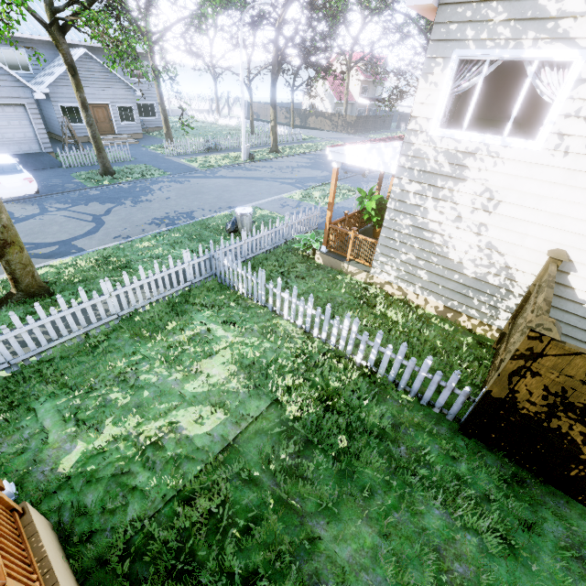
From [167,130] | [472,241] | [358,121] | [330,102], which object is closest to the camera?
[472,241]

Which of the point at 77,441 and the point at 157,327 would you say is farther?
the point at 157,327

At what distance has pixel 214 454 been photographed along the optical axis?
4.53 m

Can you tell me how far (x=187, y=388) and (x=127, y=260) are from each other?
5842 mm

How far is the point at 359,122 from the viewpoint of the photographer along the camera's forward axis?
39531 mm

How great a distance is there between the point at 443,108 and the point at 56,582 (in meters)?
8.94

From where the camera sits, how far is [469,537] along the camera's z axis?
12.8ft

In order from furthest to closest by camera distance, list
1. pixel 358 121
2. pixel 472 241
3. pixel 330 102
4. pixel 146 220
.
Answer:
pixel 330 102 → pixel 358 121 → pixel 146 220 → pixel 472 241

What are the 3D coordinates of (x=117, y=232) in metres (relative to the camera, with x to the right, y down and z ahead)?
(-6.67, -2.32, 11.14)

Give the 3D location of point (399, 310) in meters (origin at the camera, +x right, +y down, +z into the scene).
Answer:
(2.84, 0.48, 7.80)

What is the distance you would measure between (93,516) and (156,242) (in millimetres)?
8634

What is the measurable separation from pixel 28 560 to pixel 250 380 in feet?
11.4

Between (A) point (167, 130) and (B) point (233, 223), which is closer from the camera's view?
(B) point (233, 223)

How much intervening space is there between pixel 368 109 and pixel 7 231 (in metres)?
54.9

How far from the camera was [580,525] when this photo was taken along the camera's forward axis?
4.10m

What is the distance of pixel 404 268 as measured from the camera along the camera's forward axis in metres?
7.88

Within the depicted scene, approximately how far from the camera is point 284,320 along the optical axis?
7.23 metres

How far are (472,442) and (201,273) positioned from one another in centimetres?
726

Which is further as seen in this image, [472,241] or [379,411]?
[472,241]

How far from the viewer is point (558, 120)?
4.98 m

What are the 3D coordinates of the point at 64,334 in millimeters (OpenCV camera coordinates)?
(-4773, 870, 6121)

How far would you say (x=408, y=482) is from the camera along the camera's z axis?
172 inches

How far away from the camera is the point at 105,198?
13992 mm
